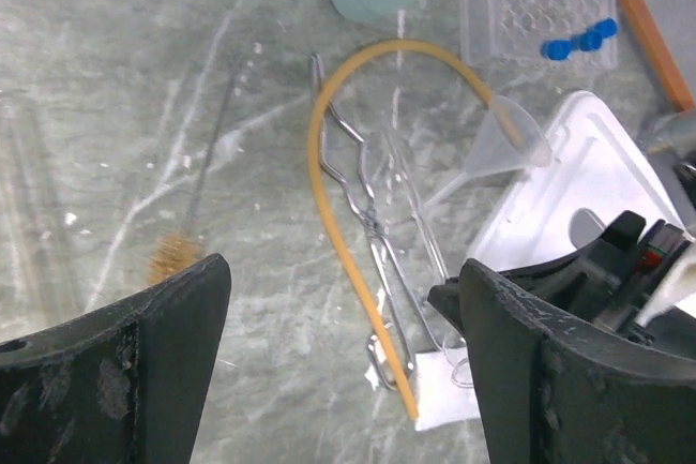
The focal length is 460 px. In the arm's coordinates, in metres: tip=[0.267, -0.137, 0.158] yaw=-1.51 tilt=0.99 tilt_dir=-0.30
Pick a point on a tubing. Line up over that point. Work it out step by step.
Tubing: pixel (315, 156)
Spot straight below the gripper: (236, 240)
Error right in the image ≈ 0.050 m
Error up in the image ≈ 0.054 m
Image right, in the arm's axes = (cos(yaw), sin(yaw)) = (cos(-1.51), sin(-1.51)) = (0.061, -0.998)
Image up, in the arm's axes = (-sin(yaw), cos(yaw)) = (0.998, 0.061)
Move = error right * image right + error up * image up = 0.050 * (0.061, -0.998) + 0.054 * (0.998, 0.061) = (0.057, -0.047) m
Goal = tip + move = (0.267, -0.137) + (0.057, -0.047) = (0.324, -0.184) m
Distance to move = sqrt(0.057^2 + (-0.047)^2) = 0.074 m
Lined up to begin with (within 0.02 m)? 0.074 >= 0.02, so no
